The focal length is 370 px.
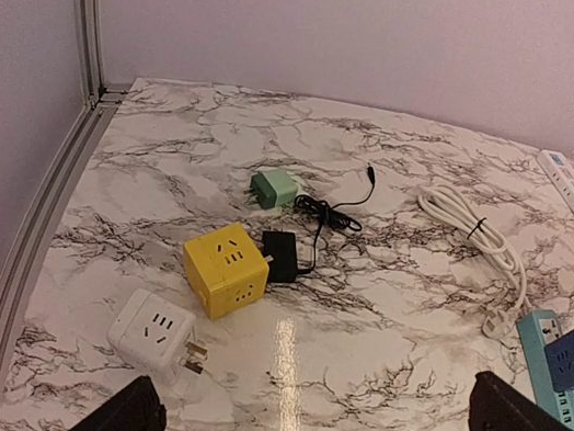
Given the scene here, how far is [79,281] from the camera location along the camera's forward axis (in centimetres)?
33.8

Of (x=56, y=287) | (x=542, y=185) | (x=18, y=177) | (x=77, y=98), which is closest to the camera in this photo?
(x=56, y=287)

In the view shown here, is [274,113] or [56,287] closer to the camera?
[56,287]

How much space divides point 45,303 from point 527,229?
26.28 inches

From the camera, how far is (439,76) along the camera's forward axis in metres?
0.606

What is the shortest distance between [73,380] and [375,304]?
12.29 inches

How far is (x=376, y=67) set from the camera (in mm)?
598

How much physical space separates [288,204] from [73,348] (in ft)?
0.964

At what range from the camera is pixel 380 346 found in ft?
1.155

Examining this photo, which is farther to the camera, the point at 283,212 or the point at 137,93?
the point at 137,93

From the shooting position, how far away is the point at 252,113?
0.570 meters

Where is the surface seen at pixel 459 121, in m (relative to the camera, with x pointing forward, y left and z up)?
(0.680, -0.350, 0.192)

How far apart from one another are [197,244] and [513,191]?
0.545 metres

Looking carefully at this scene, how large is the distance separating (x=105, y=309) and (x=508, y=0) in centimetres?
74.3

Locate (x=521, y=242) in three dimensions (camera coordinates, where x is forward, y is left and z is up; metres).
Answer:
(0.491, -0.362, -0.044)

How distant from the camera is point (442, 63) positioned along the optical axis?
58.6cm

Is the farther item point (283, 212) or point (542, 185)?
point (542, 185)

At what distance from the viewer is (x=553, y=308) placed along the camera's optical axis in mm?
415

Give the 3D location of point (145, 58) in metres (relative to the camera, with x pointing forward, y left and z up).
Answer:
(0.567, 0.247, 0.266)

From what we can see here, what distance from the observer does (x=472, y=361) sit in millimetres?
351

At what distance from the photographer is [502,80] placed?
1.990 feet

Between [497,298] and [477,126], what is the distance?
0.423 meters

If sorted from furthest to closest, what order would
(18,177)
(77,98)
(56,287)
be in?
(77,98), (18,177), (56,287)
